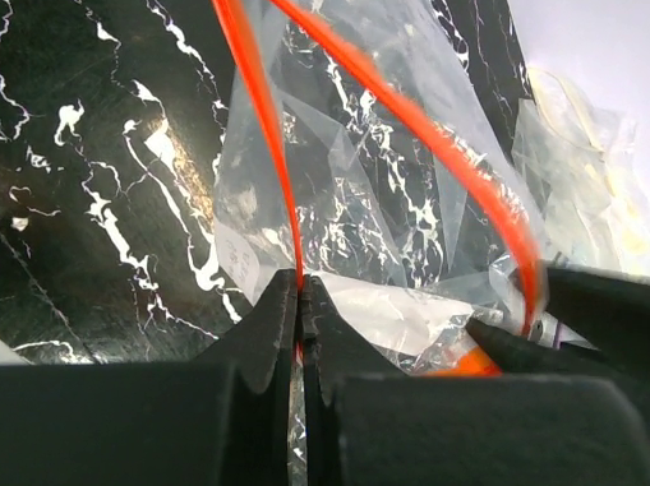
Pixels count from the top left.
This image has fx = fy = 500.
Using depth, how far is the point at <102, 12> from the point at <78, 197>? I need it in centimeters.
roughly 9.4 centimeters
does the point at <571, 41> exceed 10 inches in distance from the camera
yes
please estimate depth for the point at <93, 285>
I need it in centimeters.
roughly 24.3 centimeters
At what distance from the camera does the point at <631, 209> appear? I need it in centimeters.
roughly 51.2 centimeters
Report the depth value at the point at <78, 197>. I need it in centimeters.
roughly 23.6 centimeters
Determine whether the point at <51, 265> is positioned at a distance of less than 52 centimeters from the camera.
yes
